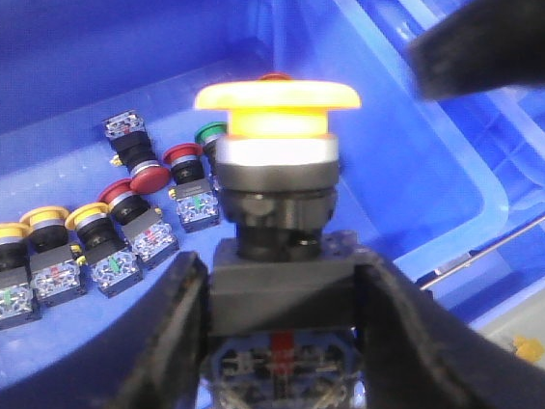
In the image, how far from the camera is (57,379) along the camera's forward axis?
0.064 meters

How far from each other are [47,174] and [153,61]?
0.488ft

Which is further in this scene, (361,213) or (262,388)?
(361,213)

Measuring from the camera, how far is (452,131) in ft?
1.014

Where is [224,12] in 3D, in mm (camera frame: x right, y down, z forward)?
(-47, -189, 457)

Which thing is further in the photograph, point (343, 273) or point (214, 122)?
point (214, 122)

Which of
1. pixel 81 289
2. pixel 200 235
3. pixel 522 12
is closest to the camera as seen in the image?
pixel 522 12

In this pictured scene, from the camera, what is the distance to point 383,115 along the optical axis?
14.09 inches

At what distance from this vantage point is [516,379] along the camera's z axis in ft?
0.203

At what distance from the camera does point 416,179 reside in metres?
0.354

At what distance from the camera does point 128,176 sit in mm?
457

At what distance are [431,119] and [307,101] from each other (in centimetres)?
24.6

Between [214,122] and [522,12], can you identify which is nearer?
[522,12]

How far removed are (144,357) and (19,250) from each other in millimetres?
374

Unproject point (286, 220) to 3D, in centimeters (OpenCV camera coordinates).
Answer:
(0.3, 0.3, 9.6)

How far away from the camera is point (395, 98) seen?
0.334 metres

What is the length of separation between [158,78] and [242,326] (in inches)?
17.42

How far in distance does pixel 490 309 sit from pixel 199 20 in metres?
0.727

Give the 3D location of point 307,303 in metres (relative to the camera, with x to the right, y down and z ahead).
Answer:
(0.007, 0.020, 0.099)

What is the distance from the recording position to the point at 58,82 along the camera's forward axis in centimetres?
43.6

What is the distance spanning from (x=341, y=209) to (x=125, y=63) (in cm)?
25.2

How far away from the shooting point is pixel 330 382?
105mm

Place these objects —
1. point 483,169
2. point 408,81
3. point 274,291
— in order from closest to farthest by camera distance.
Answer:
point 274,291 < point 483,169 < point 408,81
